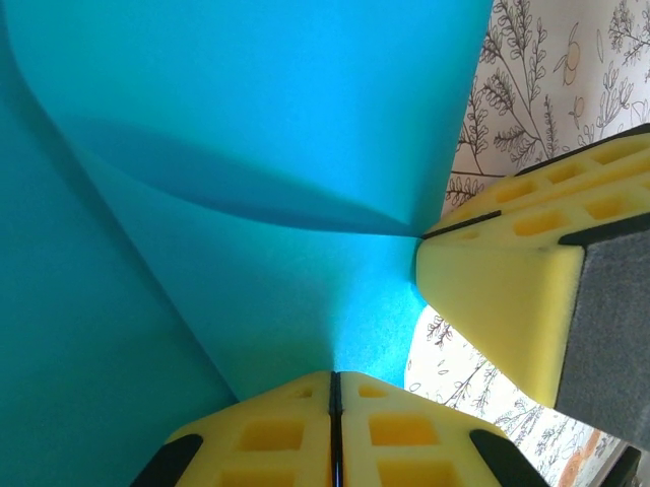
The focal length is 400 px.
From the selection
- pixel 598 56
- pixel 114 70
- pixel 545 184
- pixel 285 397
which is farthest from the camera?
pixel 598 56

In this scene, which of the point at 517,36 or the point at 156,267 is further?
the point at 517,36

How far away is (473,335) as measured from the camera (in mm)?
88

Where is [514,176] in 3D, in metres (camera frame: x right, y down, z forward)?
(0.053, -0.020, 0.113)

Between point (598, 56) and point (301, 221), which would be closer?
point (301, 221)

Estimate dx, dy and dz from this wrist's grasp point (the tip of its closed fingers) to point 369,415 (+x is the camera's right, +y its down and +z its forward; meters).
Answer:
(0.005, -0.004, -0.025)

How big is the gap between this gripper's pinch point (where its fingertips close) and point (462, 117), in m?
0.076

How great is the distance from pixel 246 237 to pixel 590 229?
60mm

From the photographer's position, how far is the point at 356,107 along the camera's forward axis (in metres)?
0.079

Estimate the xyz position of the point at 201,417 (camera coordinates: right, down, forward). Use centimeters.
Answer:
(-2.4, 3.3, 7.5)

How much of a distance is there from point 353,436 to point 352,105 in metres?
0.060

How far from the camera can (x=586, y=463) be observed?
0.296 m

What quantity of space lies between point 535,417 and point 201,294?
0.195 metres

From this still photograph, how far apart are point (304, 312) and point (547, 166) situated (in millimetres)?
75

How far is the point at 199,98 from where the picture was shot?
6.0 centimetres

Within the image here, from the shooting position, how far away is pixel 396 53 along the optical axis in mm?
82

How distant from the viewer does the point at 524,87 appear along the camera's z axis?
119mm

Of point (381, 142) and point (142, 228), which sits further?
point (381, 142)

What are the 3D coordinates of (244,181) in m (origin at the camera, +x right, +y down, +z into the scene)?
(-0.015, -0.011, 0.068)

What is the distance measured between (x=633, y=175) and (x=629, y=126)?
0.446 feet

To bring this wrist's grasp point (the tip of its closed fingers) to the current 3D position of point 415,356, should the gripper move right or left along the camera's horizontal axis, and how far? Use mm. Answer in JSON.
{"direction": "right", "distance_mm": 24}

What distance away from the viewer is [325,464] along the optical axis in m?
0.055

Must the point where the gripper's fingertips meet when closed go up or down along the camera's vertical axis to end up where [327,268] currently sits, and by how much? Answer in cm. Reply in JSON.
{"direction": "up", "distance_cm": 2.9}

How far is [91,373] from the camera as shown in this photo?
0.061 metres

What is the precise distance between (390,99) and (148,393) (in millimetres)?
73

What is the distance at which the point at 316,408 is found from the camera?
0.233 feet

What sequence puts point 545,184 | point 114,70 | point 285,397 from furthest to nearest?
1. point 545,184
2. point 285,397
3. point 114,70
